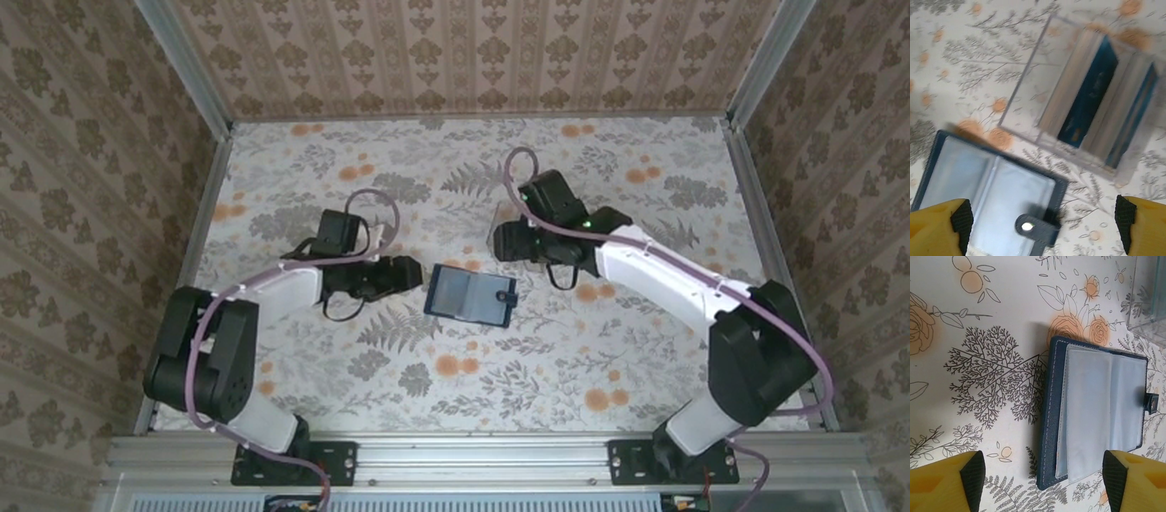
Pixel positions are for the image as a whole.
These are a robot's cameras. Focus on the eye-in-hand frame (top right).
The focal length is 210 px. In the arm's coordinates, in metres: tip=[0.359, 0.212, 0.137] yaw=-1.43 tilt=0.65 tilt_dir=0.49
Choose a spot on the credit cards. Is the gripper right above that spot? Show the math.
Credit cards: at (1087, 101)
Going straight down, the gripper lands at: (1073, 181)
Error right in the picture ≈ 0.020 m
Error up in the picture ≈ 0.066 m
Picture right, in the arm's axes = (cos(yaw), sin(yaw)) = (cos(-1.43), sin(-1.43)) = (0.140, -0.990)
Picture up, in the arm's axes = (-sin(yaw), cos(yaw)) = (0.990, 0.140)
Move = error right × picture right + error up × picture up = 0.020 × (0.140, -0.990) + 0.066 × (0.990, 0.140) = (0.068, -0.011) m
New position = tip + move = (0.359, 0.212) + (0.068, -0.011) = (0.427, 0.201) m
Distance to move = √(0.068² + (-0.011)²) = 0.069 m
Lined up (within 0.02 m)? 0.069 ≥ 0.02, so no
